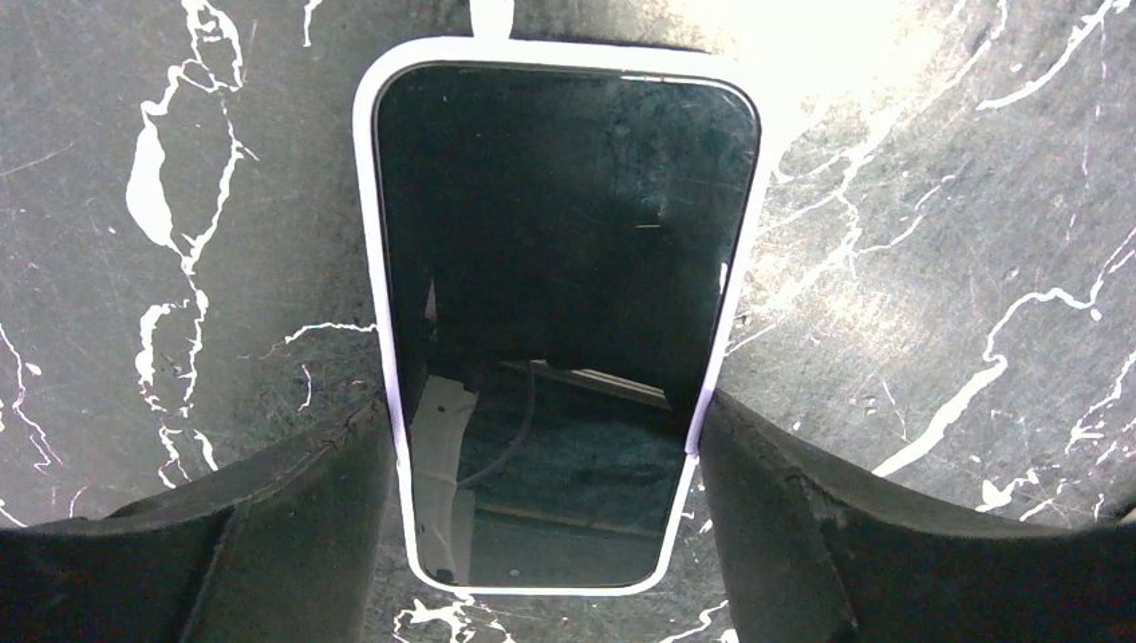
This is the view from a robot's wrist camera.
The physical width of the pale-rimmed phone at 557,157 comes out to 3.0 in.
